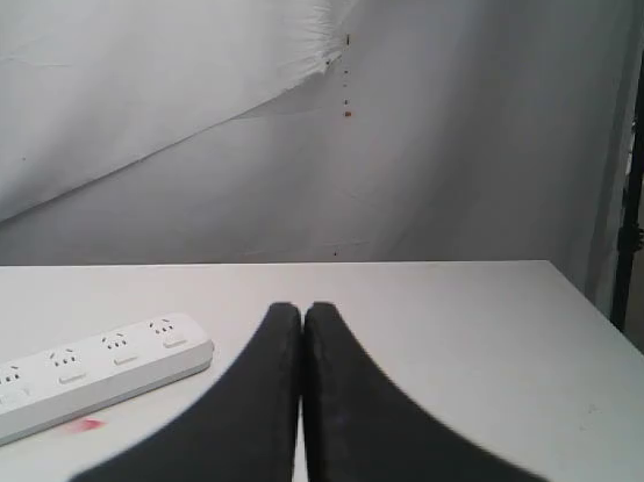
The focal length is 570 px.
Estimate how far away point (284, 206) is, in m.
0.98
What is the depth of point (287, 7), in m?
0.85
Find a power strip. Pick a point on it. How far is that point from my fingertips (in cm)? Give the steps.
Where the fingertips would meet: pixel (301, 374), depth ≈ 12.0 cm
Power strip: pixel (52, 382), depth ≈ 44.7 cm
Ahead = object depth - fingertip depth = 44.7 - 12.0 = 32.7 cm
Right of the fingertips ≈ -18.8 cm
Down from the fingertips ≈ 9.7 cm
Distance = √(ahead² + right² + down²) = √(32.7² + (-18.8)² + 9.7²) = 38.9 cm
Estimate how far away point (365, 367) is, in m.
0.09
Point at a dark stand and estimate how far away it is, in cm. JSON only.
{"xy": [632, 191], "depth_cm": 89.1}
